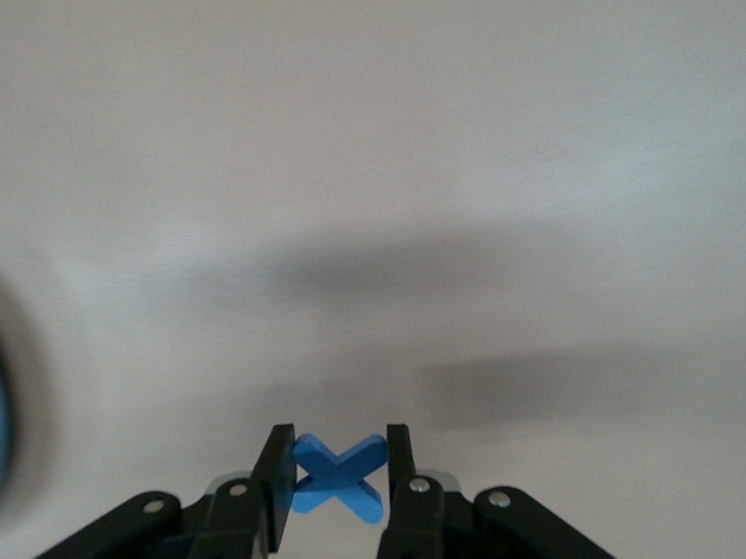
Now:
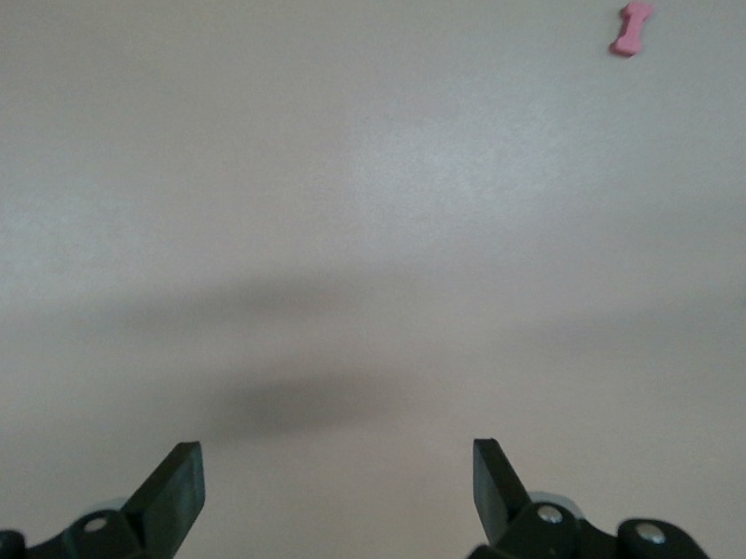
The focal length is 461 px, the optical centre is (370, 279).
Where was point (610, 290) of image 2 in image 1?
out of view
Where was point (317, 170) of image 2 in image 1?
[546, 433]
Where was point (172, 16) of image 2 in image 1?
[327, 199]
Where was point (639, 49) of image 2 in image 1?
out of view
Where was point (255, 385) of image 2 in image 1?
out of view
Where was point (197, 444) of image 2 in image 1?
on the gripper
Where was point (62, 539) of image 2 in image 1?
on the gripper
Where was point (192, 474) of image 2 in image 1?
on the gripper
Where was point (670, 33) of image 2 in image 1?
out of view
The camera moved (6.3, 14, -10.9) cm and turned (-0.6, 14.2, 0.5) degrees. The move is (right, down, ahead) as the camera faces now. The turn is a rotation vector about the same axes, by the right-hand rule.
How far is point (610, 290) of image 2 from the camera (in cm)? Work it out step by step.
In image 1: out of view, so can't triangulate
Depth ≈ 33.0 cm
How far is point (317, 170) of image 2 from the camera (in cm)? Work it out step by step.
In image 1: (546, 433)
Lens distortion: small
Without the rotation = (546, 433) rotated by (0.6, -14.2, -0.5) degrees = (425, 418)
Parallax in y = 418 − 170 = 248 px
Pixels from centre = 418 − 279 = 139 px
Depth = (focal length × move down − pixels from centre × move ahead) / parallax = (461 × 14 − 139 × (-10.9)) / 248 = (6454 − (-1515.1)) / 248 = 7969.1 / 248 = 32.1 cm
